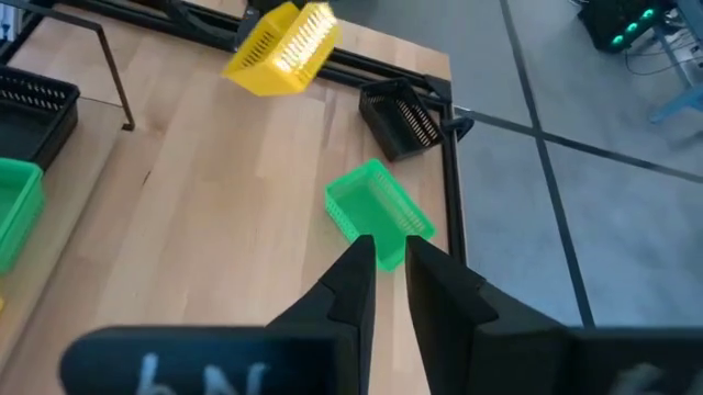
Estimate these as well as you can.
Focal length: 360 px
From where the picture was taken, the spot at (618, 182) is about 2.18 m away.
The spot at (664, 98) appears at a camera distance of 2.94 m.
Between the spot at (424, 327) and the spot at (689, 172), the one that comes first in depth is the spot at (424, 327).
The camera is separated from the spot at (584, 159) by 2.18 m.
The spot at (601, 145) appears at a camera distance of 2.31 m.
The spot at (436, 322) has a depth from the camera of 0.08 m.
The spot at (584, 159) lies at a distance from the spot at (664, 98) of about 1.54 m.
